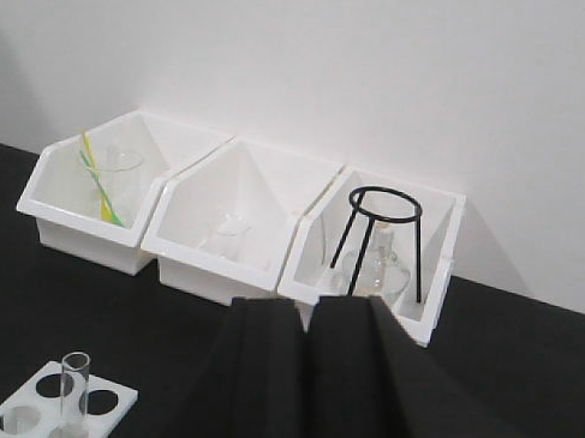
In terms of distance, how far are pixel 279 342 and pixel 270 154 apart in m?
0.727

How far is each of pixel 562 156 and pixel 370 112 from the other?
23.5 cm

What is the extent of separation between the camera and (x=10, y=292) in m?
0.648

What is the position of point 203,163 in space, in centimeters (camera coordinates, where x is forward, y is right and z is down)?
(73.1, -10.9, -6.8)

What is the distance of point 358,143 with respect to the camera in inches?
30.62

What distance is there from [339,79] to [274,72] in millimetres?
89

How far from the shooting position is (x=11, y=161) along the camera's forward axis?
0.926m

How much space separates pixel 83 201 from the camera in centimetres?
75.6

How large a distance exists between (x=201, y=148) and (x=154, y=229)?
0.221 m

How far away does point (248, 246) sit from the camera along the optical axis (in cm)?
79.0

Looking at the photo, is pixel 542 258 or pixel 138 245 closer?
pixel 138 245

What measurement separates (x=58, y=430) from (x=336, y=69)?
527mm

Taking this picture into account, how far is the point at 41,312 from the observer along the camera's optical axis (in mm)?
626

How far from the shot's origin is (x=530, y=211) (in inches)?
29.09

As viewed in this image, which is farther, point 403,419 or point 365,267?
point 365,267

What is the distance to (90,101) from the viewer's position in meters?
0.891

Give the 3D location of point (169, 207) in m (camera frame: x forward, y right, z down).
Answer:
(0.668, -0.137, -0.014)

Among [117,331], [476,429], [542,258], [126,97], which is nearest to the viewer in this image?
[476,429]

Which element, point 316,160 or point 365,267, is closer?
point 365,267

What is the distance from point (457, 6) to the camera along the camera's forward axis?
2.202 ft

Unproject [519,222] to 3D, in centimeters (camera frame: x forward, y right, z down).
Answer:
(74.9, 28.6, 0.4)

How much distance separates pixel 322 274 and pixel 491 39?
34.0cm

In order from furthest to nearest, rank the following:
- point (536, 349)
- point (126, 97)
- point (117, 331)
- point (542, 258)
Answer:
point (126, 97) → point (542, 258) → point (536, 349) → point (117, 331)
